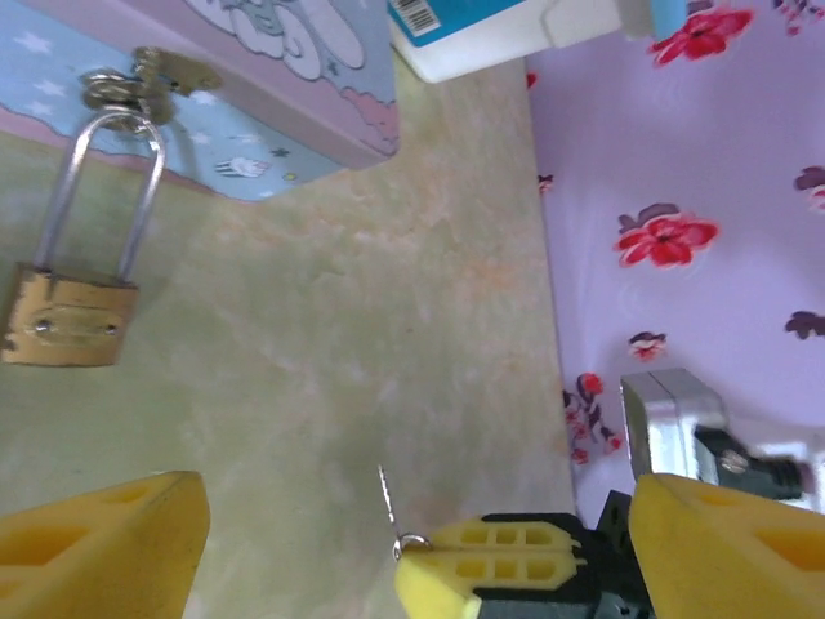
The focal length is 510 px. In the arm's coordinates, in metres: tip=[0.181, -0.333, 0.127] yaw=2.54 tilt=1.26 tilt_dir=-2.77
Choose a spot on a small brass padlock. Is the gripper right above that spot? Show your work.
Small brass padlock: pixel (67, 316)
Where the gripper would land: (81, 479)
Gap right in the picture ≈ -0.024 m
Gap up in the picture ≈ 0.040 m
Picture right, in the arm's axes = (cos(yaw), sin(yaw)) = (cos(2.54), sin(2.54)) = (-0.824, 0.566)
Picture up, in the arm's axes = (-sin(yaw), cos(yaw)) = (-0.566, -0.824)
Move = gap right × picture right + gap up × picture up = -0.024 × (-0.824, 0.566) + 0.040 × (-0.566, -0.824) = (-0.003, -0.047) m
Target = tip + move = (0.181, -0.333) + (-0.003, -0.047) = (0.178, -0.380) m
Length of the move = √((-0.003)² + (-0.047)²) = 0.047 m
Lined up (within 0.02 m)? 0.047 ≥ 0.02, so no
